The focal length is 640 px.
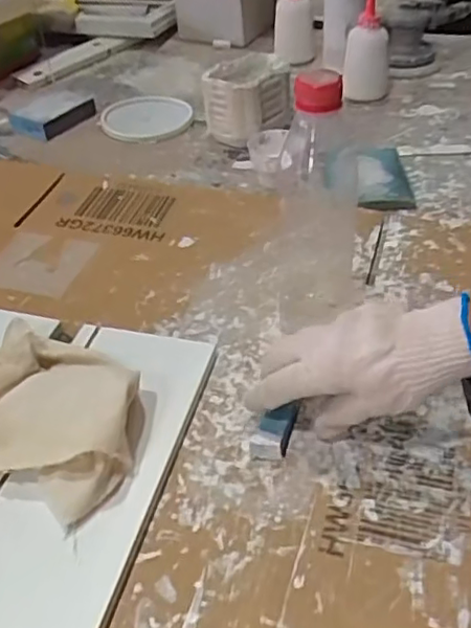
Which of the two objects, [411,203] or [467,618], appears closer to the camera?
[467,618]

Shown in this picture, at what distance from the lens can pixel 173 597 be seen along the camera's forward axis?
39.2 cm

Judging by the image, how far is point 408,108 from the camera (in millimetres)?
881

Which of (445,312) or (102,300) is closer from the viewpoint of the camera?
(445,312)

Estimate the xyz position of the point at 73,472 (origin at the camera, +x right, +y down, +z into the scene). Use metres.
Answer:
(-0.105, 0.103, 0.422)

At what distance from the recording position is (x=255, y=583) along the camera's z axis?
0.395 m

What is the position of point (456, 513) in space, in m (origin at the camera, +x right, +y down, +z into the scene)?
(0.145, 0.130, 0.419)

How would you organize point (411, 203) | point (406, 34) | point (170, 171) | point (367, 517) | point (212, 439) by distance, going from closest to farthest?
point (367, 517) < point (212, 439) < point (411, 203) < point (170, 171) < point (406, 34)

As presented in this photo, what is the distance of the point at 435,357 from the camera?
389mm

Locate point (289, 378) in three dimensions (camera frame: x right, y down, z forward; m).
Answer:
(0.037, 0.044, 0.439)

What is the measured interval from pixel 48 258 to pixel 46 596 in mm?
348

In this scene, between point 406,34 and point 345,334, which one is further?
point 406,34

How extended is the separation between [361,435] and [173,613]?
17.7 cm

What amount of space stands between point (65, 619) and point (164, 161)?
1.820 feet

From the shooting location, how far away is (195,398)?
0.502 meters

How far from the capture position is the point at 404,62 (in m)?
0.948

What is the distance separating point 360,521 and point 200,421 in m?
0.139

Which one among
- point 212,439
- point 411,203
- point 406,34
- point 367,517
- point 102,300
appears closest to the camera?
point 367,517

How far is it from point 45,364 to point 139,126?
448 millimetres

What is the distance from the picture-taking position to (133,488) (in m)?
0.438

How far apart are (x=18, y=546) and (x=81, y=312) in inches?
9.13

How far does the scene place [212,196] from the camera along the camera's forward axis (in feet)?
2.374

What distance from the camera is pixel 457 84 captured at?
3.085 feet
